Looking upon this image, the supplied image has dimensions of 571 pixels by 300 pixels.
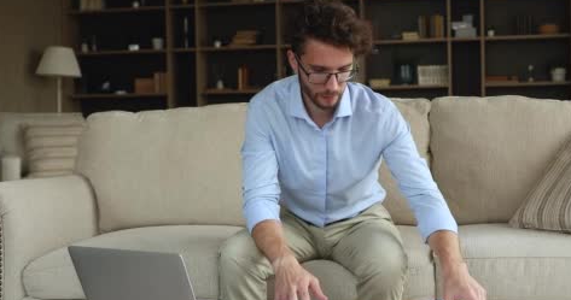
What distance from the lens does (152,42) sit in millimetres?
7266

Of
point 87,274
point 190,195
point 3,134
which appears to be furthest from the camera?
point 3,134

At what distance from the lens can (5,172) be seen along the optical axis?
486 centimetres

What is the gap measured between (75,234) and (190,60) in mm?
4677

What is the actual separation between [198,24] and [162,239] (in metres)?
4.78

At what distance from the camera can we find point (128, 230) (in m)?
2.74

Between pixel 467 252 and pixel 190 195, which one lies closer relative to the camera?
pixel 467 252

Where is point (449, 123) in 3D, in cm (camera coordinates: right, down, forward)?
(56, -9, 279)

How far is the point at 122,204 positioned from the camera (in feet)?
9.24

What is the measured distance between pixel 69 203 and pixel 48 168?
2546 mm

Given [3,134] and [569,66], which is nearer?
[3,134]

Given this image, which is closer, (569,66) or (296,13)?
(296,13)

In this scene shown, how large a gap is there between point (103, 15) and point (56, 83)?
0.78 m

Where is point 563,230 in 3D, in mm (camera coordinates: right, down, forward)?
(830, 242, 2411)

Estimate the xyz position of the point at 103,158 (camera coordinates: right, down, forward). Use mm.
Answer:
(-644, 30, 2906)

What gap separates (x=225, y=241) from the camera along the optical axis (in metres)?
2.23

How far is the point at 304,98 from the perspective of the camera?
7.04 feet

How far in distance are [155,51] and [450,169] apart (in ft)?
15.4

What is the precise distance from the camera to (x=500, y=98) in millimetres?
2847

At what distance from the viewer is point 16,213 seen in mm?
2422

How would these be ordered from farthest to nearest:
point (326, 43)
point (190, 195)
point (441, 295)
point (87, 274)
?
1. point (190, 195)
2. point (441, 295)
3. point (326, 43)
4. point (87, 274)

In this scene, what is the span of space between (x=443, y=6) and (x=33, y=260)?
5.16 m

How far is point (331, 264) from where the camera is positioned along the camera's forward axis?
2202mm
